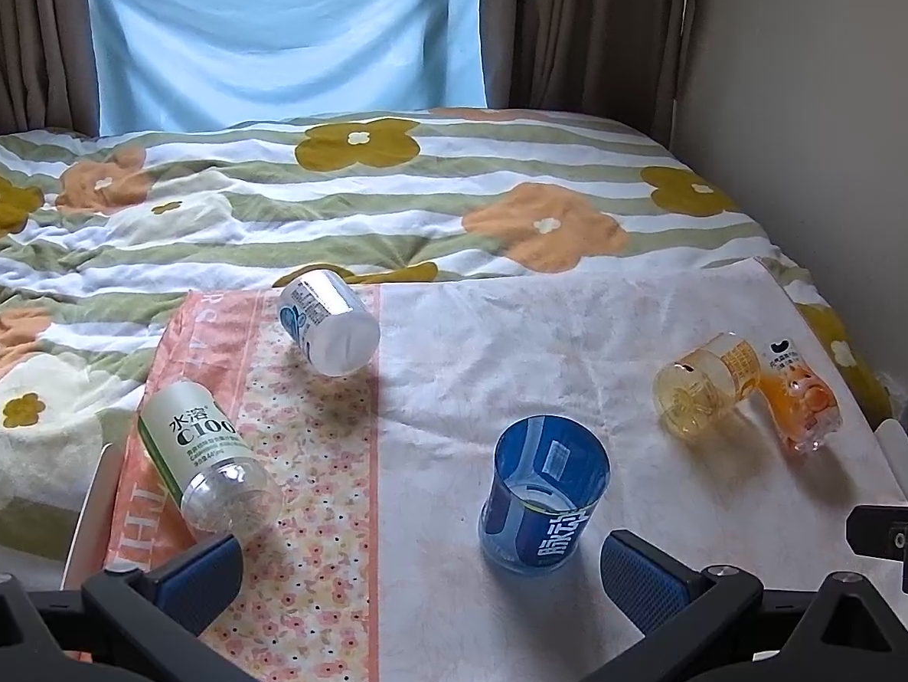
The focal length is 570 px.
**If the white cup at pixel <328, 322> is nudged a bit to the left in the camera view, does the horizontal gap between it and the yellow cup at pixel <708, 383> shrink?
a. yes
b. no**
b

**Suppose the yellow cup at pixel <708, 383> is dragged straight away from the white cup at pixel <328, 322>. Which way does it move in the camera's view, right or left?
a. left
b. right**
b

